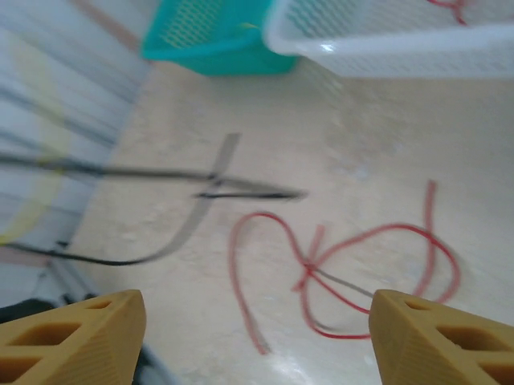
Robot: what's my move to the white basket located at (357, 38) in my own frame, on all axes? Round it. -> Right 8 cm; up 7 cm; forward 22 cm.
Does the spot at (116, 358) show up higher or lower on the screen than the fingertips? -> Lower.
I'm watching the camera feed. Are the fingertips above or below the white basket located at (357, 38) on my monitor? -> Below.
